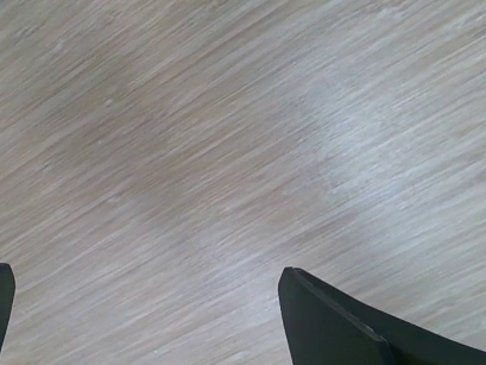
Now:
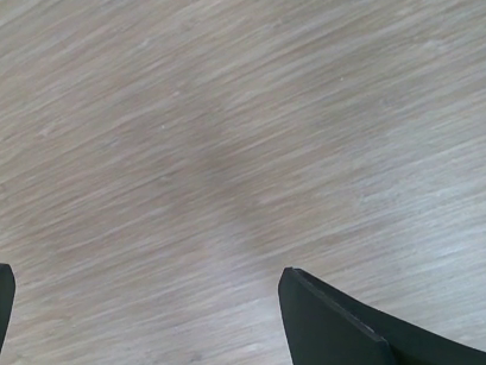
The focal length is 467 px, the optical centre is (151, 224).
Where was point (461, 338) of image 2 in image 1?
[440, 311]
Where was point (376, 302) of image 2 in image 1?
[357, 291]
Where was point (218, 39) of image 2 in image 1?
[146, 32]
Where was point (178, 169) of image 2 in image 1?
[127, 187]
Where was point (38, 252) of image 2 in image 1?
out of view
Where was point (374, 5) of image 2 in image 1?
out of view
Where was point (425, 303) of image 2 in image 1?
[403, 284]
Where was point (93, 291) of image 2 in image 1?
[57, 331]
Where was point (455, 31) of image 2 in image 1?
out of view
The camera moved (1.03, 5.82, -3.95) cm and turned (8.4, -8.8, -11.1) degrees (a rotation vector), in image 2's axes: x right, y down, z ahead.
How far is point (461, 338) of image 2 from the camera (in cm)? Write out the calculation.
Same point in image 1: (440, 311)
Lens distortion: small
With the camera's turn undone = (440, 311) rotated by (-8.4, 8.8, 11.1) degrees = (535, 472)
Shift in y = 472 − 338 = 134 px
Pixels from centre = 472 − 224 = 248 px
Depth = (focal length × move down − pixels from centre × move ahead) ÷ shift = (467 × 5.82 − 248 × (-3.95)) ÷ 134 = (2717.94 − (-979.6)) ÷ 134 = 3697.54 ÷ 134 = 27.6 cm
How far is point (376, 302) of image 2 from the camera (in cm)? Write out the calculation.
Same point in image 1: (357, 291)
Lens distortion: small
With the camera's turn undone = (357, 291) rotated by (-8.4, 8.8, 11.1) degrees = (434, 423)
Shift in y = 423 − 302 = 121 px
Pixels from centre = 423 − 224 = 199 px
Depth = (focal length × move down − pixels from centre × move ahead) ÷ shift = (467 × 5.82 − 199 × (-3.95)) ÷ 121 = (2717.94 − (-786.05)) ÷ 121 = 3503.99 ÷ 121 = 29.0 cm
